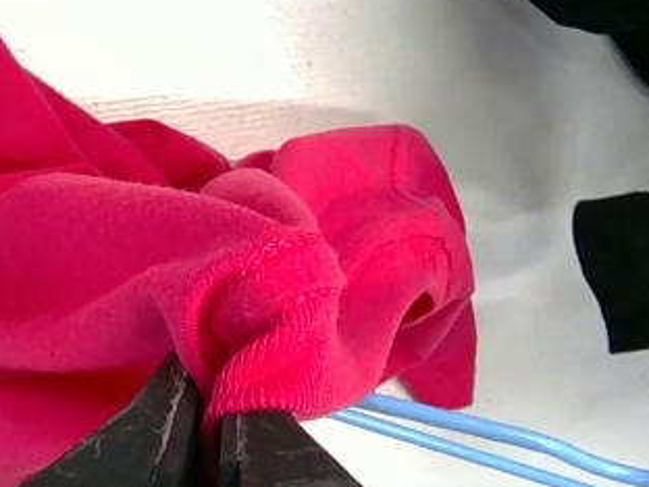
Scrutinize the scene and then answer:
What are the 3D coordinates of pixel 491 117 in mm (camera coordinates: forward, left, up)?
(421, -83, 63)

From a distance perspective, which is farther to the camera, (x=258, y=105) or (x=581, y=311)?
(x=581, y=311)

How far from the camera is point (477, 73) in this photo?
41.5 cm

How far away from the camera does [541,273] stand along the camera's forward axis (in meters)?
0.440

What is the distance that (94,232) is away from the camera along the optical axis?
7.28 inches

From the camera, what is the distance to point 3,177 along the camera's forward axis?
276 mm

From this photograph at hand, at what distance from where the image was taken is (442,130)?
0.406 m

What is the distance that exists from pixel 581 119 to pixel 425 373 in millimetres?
165

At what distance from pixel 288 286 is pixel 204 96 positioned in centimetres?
23.2

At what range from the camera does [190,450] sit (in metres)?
0.111

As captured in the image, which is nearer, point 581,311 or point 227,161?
point 227,161

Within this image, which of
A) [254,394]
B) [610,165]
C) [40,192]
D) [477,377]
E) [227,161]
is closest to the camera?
[254,394]

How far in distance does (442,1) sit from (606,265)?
6.64 inches

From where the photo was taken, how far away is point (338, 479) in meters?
0.087

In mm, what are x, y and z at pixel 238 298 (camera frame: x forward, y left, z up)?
(128, 14, -9)

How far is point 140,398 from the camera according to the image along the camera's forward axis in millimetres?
114

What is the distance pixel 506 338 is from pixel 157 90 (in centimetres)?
21.9

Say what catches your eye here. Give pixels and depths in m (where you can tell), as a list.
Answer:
- t-shirt (286, 331): 0.123 m
- hanger (598, 471)
